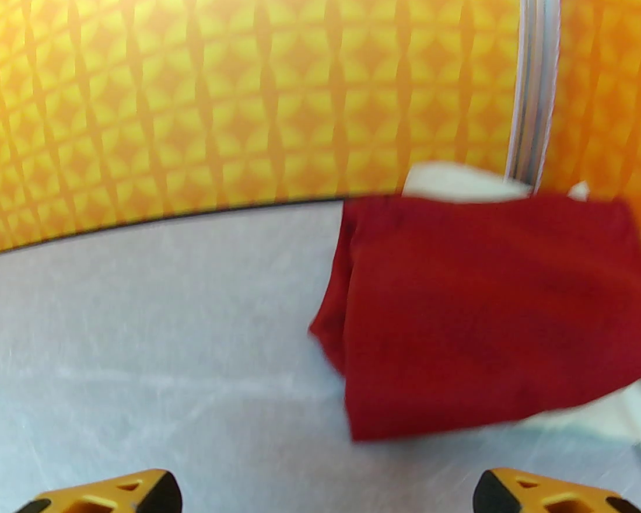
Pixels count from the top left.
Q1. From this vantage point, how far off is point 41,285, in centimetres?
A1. approx. 37.3 centimetres

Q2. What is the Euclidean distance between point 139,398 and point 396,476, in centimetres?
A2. approx. 18.9 centimetres

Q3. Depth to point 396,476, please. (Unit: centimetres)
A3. approx. 20.1 centimetres

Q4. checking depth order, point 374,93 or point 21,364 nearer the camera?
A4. point 21,364

